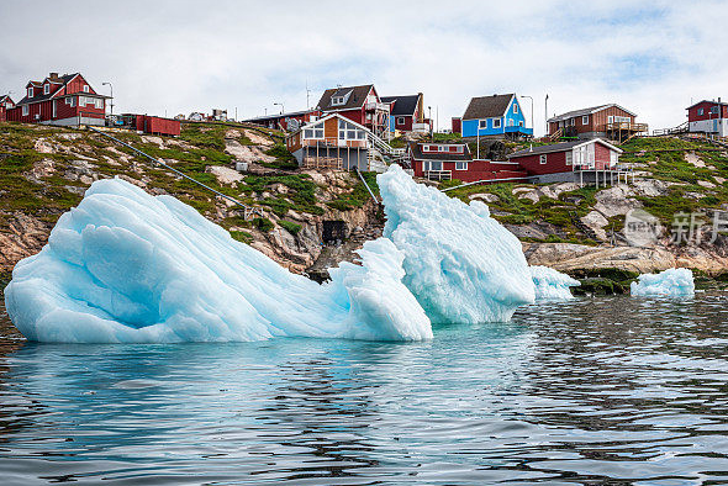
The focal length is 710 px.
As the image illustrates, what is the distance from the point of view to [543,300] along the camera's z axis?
42656 millimetres

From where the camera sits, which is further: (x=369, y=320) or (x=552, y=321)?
(x=552, y=321)

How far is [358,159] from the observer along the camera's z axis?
78.5m

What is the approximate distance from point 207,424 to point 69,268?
12.3m

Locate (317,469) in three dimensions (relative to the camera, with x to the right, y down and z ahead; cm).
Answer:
(-44, 218, 693)

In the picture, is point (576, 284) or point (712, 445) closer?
point (712, 445)

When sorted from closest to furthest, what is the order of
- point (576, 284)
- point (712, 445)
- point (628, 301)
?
point (712, 445) → point (628, 301) → point (576, 284)

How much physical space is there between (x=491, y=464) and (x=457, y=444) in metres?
0.97

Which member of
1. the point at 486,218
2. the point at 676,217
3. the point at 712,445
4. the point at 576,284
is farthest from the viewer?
the point at 676,217

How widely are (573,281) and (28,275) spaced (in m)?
35.5

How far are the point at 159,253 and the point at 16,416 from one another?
8.69 m

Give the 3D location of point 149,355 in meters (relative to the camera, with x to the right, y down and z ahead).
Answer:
(-4.95, 2.61, 16.85)

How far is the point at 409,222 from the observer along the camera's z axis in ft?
81.6

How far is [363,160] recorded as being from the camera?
258 ft

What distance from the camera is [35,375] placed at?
13.5 m

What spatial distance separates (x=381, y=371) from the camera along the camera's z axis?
14448 mm

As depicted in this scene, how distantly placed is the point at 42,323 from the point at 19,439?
450 inches

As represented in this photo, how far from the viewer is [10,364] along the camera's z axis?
15.1 metres

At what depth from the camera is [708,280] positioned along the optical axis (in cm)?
5454

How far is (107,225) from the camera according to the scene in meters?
18.9

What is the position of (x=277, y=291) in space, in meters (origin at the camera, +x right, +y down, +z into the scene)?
(-2.63, 1.48, 21.85)

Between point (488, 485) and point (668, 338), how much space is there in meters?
16.2
